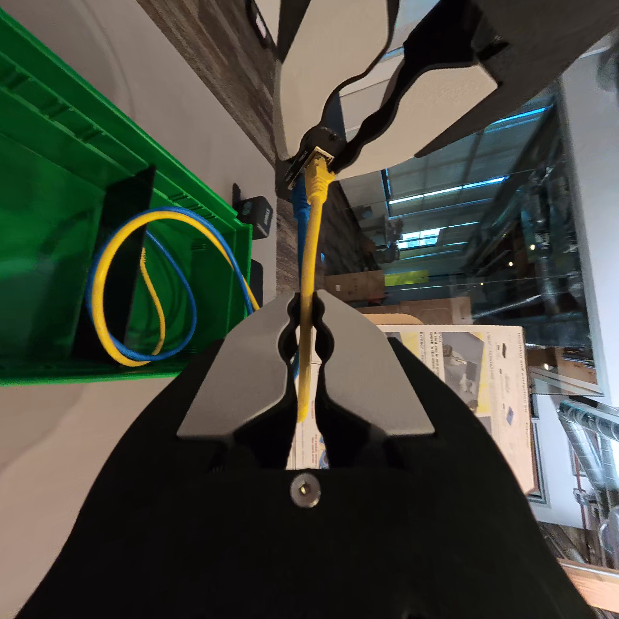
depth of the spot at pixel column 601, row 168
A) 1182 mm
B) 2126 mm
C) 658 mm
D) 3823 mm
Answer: B)
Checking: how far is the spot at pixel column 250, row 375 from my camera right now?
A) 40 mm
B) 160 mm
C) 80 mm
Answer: C)
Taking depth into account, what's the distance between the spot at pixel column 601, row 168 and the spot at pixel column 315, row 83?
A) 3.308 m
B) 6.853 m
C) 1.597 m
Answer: A)
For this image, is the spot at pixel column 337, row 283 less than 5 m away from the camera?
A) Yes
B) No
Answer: A)
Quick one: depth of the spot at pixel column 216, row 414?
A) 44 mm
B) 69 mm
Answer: B)
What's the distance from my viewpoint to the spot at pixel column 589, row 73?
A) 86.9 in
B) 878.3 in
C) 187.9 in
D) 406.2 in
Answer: A)
